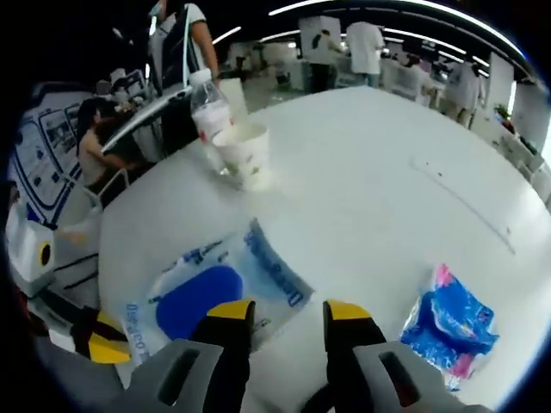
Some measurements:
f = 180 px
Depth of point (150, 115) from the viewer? Approximately 27.9 cm.
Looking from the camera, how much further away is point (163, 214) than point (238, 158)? Approximately 4.6 cm.
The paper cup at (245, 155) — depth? Approximately 20.1 cm.
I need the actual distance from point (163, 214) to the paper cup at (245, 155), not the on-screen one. Approximately 17.4 cm.
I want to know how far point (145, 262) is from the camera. Approximately 19.4 cm.
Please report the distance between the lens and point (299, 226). Approximately 20.6 cm.
